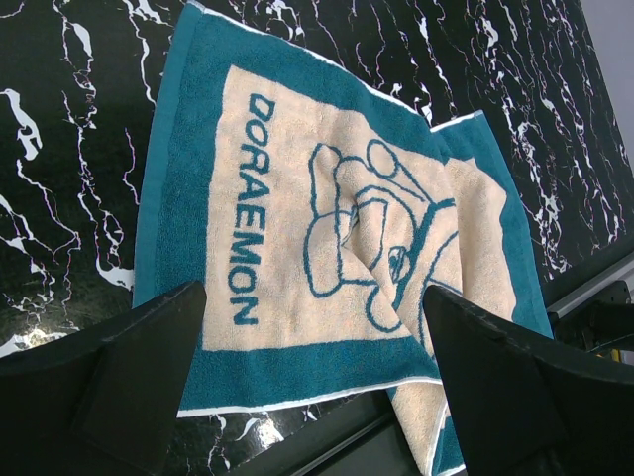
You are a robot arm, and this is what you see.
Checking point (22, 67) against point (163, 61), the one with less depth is point (22, 67).
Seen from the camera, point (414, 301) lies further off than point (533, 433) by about 12.2 in.
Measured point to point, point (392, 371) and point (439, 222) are 6.2 in apart.
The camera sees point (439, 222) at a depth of 15.7 in.
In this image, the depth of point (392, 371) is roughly 14.1 in.
